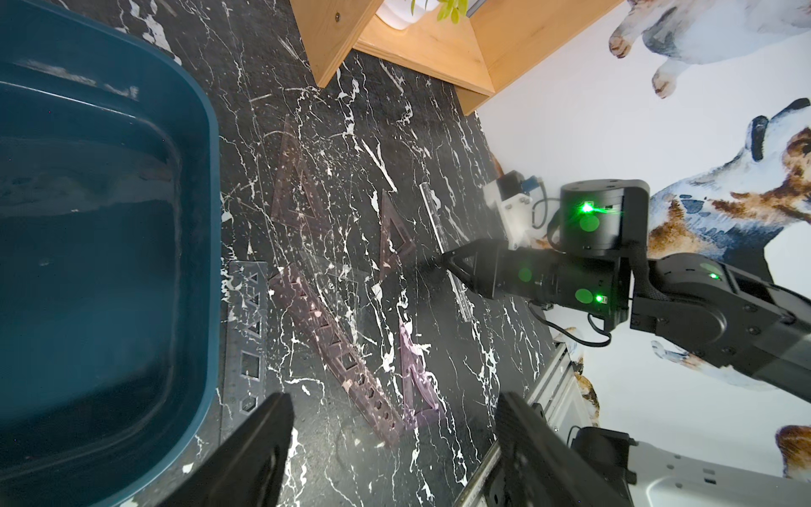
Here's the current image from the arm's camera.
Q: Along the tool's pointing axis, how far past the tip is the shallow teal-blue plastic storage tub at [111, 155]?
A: roughly 5.9in
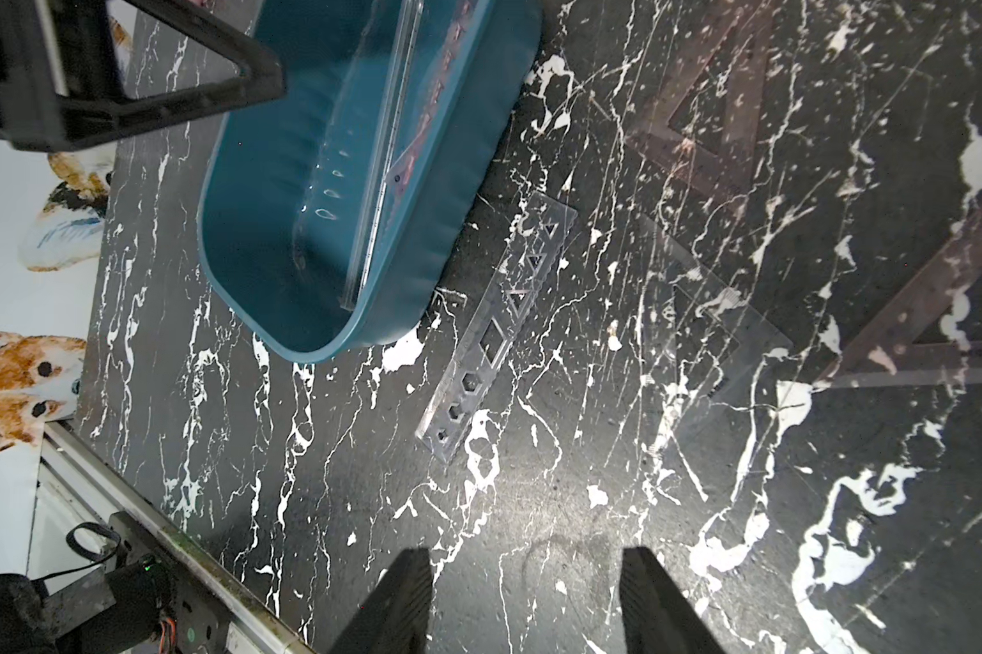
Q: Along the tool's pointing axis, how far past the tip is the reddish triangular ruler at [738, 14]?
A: roughly 7.0in
